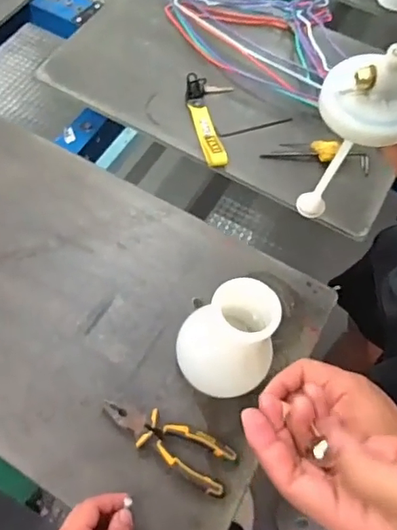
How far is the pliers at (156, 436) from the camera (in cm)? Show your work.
Opposite edges: (103, 407), (225, 487)
True size parallel to the image plane ≈ 16.6 cm
Size in the image = √((225 − 103)² + (487 − 407)²) = 146 px
Focal length ≈ 500 px
Depth = focal length × true size ÷ size in the image = 500 × 16.6 ÷ 146 = 56.8 cm
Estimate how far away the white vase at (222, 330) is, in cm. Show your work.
Opposite edges: (229, 279), (228, 398)
True size parallel to the image plane ≈ 13.0 cm
Size in the image = √((229 − 228)² + (398 − 279)²) = 119 px
Depth = focal length × true size ÷ size in the image = 500 × 13.0 ÷ 119 = 54.6 cm
